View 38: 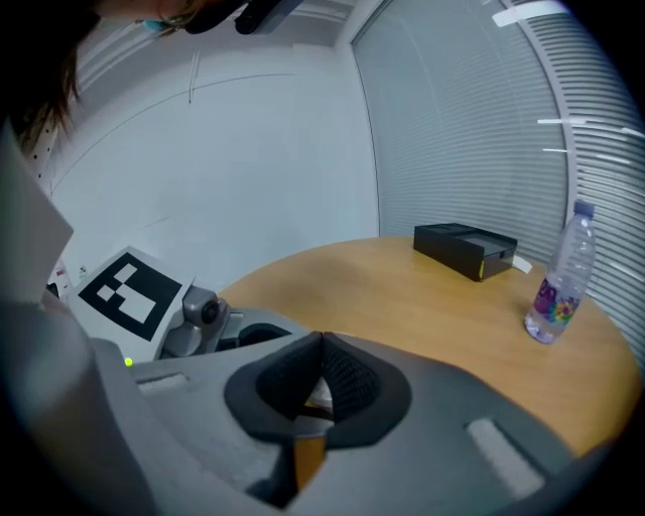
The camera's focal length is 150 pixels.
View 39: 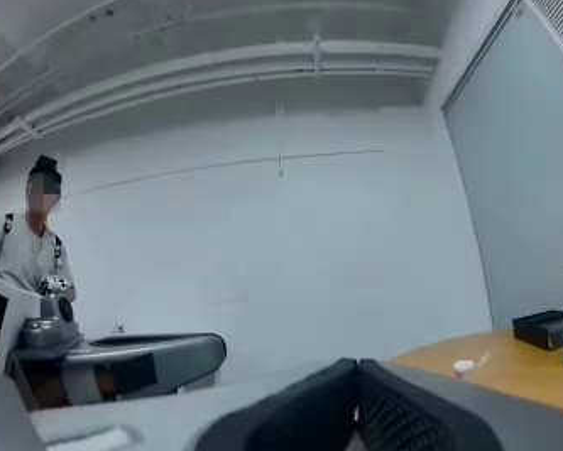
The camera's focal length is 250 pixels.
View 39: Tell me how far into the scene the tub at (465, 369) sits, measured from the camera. 481 millimeters
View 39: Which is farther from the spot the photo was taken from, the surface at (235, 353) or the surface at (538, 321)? the surface at (235, 353)
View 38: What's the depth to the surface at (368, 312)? 240 millimeters
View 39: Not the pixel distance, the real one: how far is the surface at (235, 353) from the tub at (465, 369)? 1637 millimeters
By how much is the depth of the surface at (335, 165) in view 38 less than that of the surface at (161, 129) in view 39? 1318 millimeters
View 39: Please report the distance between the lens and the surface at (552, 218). 754 millimeters
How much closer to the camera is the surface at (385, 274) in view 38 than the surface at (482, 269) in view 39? 1004 millimeters
